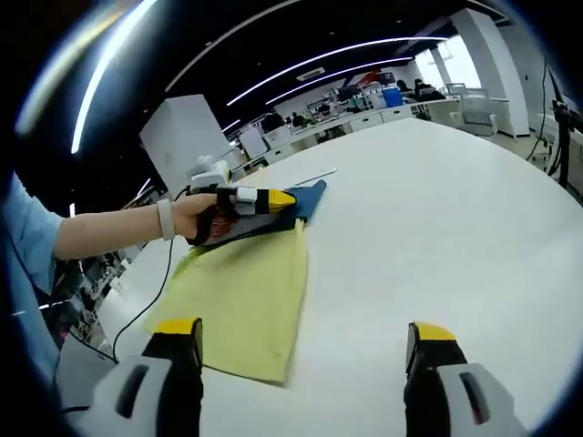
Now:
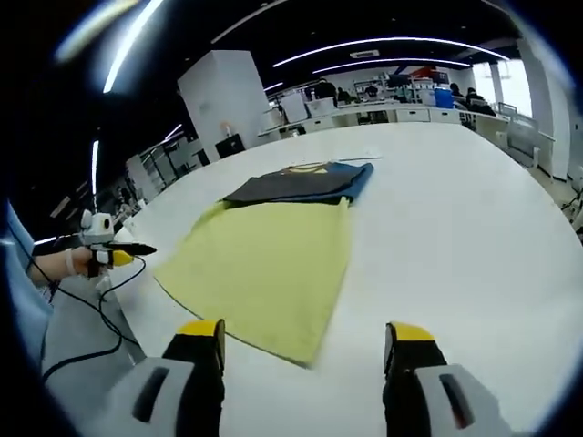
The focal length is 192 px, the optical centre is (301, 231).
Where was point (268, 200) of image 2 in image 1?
[233, 239]
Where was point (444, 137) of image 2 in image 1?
[396, 133]
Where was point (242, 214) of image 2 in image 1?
[213, 256]
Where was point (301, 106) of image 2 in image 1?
[259, 139]
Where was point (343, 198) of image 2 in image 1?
[298, 220]
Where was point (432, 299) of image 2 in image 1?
[395, 294]
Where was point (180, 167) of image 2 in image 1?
hidden
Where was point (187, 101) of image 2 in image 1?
[151, 154]
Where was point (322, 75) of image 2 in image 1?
[275, 104]
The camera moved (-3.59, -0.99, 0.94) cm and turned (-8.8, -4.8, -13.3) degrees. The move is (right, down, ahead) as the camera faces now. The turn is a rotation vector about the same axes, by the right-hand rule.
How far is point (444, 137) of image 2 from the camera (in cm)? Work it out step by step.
Match in image 1: (396, 133)
Lens distortion: too large to triangulate
Depth by eye ≈ 47.5 cm
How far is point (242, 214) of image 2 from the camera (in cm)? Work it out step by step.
Match in image 1: (213, 256)
Lens distortion: too large to triangulate
Depth by eye ≈ 36.1 cm
